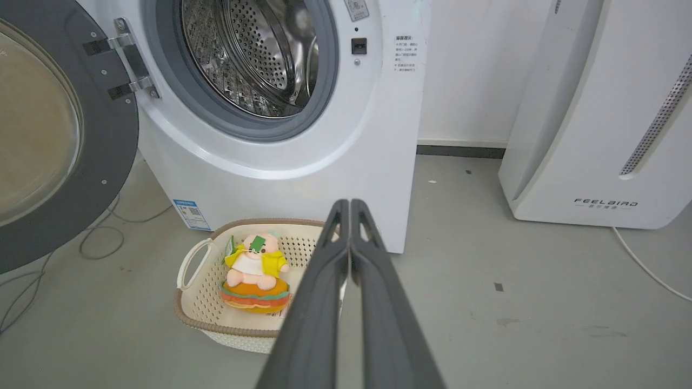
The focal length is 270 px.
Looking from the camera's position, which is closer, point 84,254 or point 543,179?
point 543,179

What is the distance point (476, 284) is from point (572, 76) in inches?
18.45

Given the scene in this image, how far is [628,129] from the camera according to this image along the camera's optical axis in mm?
497

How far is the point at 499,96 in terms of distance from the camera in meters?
0.837

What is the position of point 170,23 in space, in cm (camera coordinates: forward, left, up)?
(45.6, 30.4, 29.4)

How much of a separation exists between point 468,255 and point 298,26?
0.754 metres

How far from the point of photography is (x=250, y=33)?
75.3 cm

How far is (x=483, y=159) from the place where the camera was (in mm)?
978

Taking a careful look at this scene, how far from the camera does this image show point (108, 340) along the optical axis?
54.8 centimetres

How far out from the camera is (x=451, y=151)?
991 mm

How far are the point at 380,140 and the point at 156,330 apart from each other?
0.616 m

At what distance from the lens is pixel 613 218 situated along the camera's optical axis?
0.646 m

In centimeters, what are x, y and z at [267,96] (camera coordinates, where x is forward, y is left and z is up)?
(84.8, 24.2, 30.0)

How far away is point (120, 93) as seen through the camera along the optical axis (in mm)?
455

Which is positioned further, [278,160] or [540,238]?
[540,238]

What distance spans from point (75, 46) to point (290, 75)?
514 millimetres

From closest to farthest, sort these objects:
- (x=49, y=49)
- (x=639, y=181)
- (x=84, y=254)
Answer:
(x=49, y=49) < (x=639, y=181) < (x=84, y=254)

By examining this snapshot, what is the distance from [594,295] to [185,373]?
0.853 m

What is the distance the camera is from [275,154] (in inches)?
21.43

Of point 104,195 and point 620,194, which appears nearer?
point 104,195

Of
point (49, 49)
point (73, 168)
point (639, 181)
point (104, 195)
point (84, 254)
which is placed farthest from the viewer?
point (84, 254)

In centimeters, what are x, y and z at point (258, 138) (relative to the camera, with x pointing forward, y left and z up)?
(52.9, 16.9, 10.4)

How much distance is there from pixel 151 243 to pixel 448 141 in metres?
1.021
